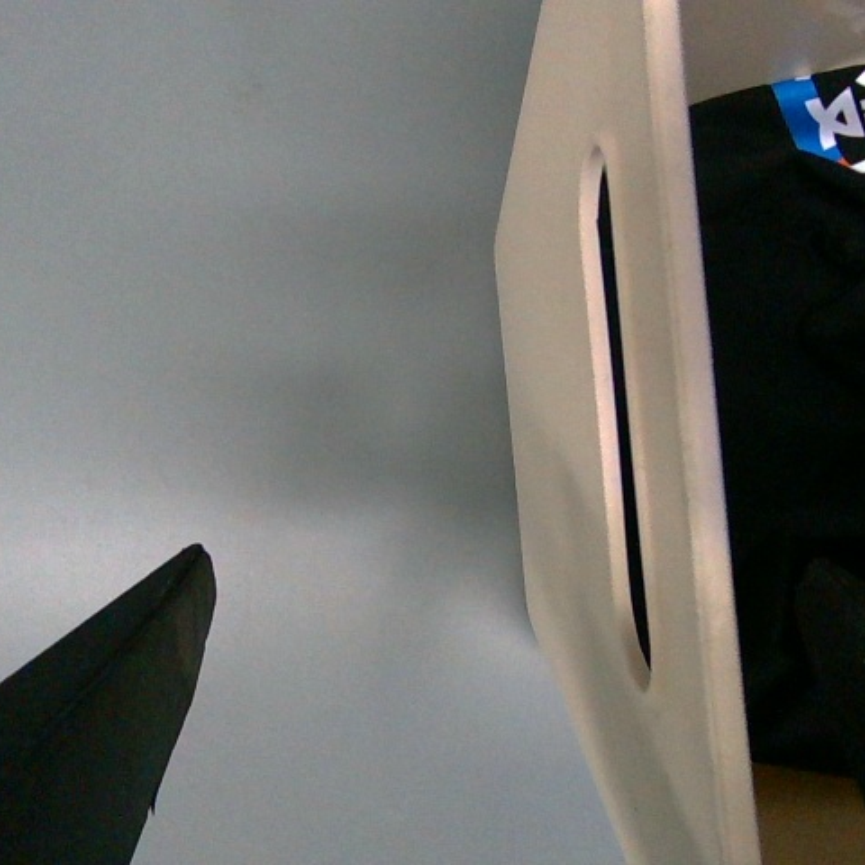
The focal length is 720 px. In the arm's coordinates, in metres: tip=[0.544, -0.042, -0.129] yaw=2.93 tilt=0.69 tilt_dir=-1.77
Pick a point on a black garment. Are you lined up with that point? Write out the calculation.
Black garment: pixel (862, 289)
Going straight down, the gripper lands at: (460, 569)
Offset right in the image ≈ 0.131 m
Offset up in the image ≈ 0.095 m
Image right, in the arm's axes = (cos(yaw), sin(yaw)) = (cos(2.93), sin(2.93)) = (-0.978, 0.210)
Image up, in the arm's axes = (-sin(yaw), cos(yaw)) = (-0.210, -0.978)
Move = offset right * image right + offset up * image up = 0.131 * (-0.978, 0.210) + 0.095 * (-0.210, -0.978) = (-0.148, -0.065) m
Goal = tip + move = (0.544, -0.042) + (-0.148, -0.065) = (0.396, -0.107) m
Distance to move = sqrt((-0.148)^2 + (-0.065)^2) = 0.162 m
Lined up (within 0.02 m)? 0.162 >= 0.02, so no
